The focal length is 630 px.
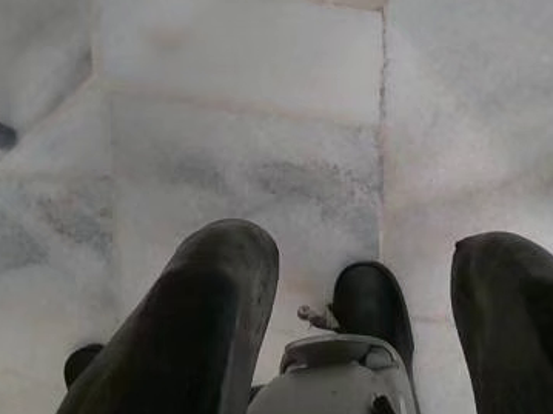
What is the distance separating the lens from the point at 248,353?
0.077 meters

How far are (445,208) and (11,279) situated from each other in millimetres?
481

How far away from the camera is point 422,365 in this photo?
0.621 meters

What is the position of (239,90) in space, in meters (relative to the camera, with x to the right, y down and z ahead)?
(-0.038, -0.122, 0.654)

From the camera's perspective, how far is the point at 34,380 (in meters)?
0.712

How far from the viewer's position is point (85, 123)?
27.14 inches

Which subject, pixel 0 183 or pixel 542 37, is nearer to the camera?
pixel 542 37

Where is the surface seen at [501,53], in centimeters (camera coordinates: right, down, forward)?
(22.3, -15.3, 60.2)

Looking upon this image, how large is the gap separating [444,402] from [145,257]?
348mm

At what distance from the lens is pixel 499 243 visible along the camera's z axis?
9.6cm

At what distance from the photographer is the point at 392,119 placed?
0.622 meters

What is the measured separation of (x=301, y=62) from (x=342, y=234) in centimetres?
18.2

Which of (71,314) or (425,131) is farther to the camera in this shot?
(71,314)

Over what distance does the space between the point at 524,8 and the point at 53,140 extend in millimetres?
513

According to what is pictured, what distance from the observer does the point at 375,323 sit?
1.970ft

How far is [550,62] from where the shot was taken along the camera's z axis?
0.594 metres

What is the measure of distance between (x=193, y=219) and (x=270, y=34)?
0.686 ft

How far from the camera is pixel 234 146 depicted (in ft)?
2.151

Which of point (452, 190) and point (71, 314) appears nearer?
point (452, 190)

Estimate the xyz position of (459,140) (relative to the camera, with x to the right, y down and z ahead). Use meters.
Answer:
(0.183, -0.066, 0.610)

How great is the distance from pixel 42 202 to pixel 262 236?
0.653 metres
